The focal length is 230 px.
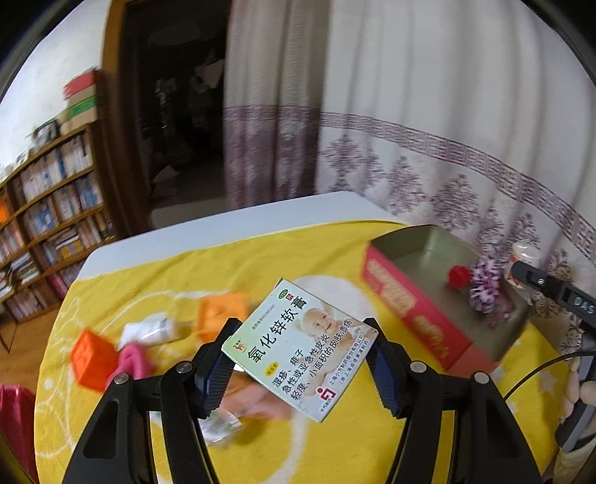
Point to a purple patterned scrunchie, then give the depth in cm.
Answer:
(483, 289), 25.6 cm

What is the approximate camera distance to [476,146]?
328 millimetres

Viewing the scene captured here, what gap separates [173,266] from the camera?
36.6 centimetres

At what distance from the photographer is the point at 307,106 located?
0.587 metres

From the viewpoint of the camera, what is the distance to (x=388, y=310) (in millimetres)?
290

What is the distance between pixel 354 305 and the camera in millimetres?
300

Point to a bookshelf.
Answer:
(48, 220)

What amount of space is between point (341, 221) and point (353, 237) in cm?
6.2

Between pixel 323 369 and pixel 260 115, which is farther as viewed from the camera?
pixel 260 115

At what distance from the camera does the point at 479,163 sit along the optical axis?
34.3 cm

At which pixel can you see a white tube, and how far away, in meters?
(149, 330), 0.231 meters

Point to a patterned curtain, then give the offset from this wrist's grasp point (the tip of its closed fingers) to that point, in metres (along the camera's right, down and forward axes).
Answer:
(428, 149), offset (0.264, -0.268, 0.249)

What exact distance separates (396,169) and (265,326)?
0.518 meters

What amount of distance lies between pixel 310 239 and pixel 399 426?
13.45 inches

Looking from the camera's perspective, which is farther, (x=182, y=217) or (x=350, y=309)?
(x=182, y=217)

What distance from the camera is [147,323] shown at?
0.790ft

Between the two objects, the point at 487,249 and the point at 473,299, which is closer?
the point at 473,299

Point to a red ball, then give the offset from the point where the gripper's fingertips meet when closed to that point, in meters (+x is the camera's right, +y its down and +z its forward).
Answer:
(459, 276), offset (0.243, -0.012, 0.161)

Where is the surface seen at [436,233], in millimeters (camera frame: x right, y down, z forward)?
(250, -53, 371)

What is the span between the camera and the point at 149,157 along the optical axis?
253.0 cm

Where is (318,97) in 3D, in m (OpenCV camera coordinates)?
(0.052, -0.517, 0.584)

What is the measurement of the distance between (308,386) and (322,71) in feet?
2.581

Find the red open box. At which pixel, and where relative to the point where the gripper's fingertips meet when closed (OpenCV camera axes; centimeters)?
(417, 298), offset (13.4, 0.7, 10.7)
